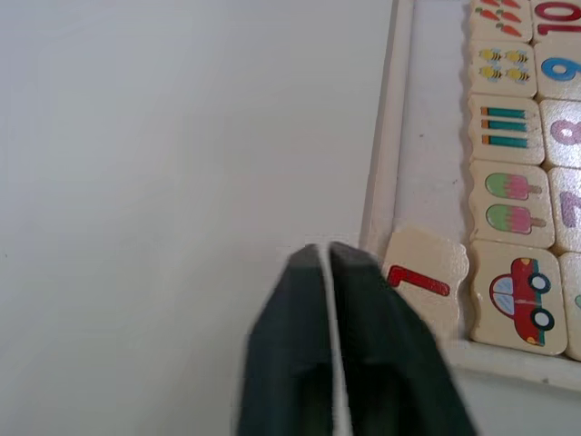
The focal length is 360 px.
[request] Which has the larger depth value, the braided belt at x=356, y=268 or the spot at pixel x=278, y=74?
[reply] Braided belt not visible
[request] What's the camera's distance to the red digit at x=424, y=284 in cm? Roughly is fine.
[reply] 12
